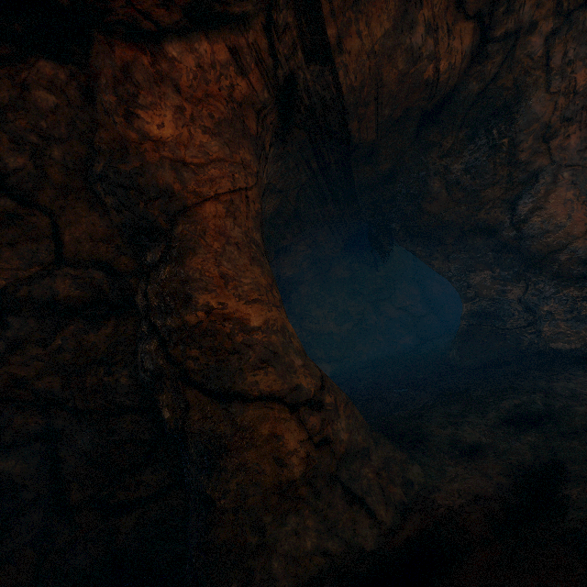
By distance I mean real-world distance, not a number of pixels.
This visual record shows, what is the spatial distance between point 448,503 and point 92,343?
4.04m

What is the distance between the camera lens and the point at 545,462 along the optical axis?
2852 mm

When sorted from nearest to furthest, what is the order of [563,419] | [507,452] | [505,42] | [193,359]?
[193,359] < [507,452] < [563,419] < [505,42]

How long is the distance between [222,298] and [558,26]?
5.67 meters

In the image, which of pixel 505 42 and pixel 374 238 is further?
pixel 374 238

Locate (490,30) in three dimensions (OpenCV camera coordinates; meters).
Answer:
(2.60, -3.48, 3.88)

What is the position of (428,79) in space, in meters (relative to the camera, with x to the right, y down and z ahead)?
(1.85, -2.93, 4.02)

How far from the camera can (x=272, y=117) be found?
3736 mm

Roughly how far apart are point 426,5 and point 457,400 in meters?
5.17

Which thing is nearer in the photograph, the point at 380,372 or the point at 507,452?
the point at 507,452

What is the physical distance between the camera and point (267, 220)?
7.03 meters

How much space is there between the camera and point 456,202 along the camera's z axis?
5.87 metres

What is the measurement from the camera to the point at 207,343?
2834 mm

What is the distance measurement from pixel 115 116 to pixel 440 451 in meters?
4.89

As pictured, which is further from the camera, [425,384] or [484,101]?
[425,384]

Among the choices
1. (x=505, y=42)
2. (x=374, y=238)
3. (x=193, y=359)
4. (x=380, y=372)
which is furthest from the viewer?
(x=380, y=372)

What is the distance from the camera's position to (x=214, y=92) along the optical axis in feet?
10.1

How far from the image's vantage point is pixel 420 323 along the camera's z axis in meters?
12.9

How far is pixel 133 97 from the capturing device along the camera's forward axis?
2.78 metres

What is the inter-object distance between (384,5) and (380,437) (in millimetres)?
4920

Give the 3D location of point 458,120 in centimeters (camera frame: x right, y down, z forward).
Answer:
(278, -292, 496)

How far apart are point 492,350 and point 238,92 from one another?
6.86 metres

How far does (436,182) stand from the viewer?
588cm
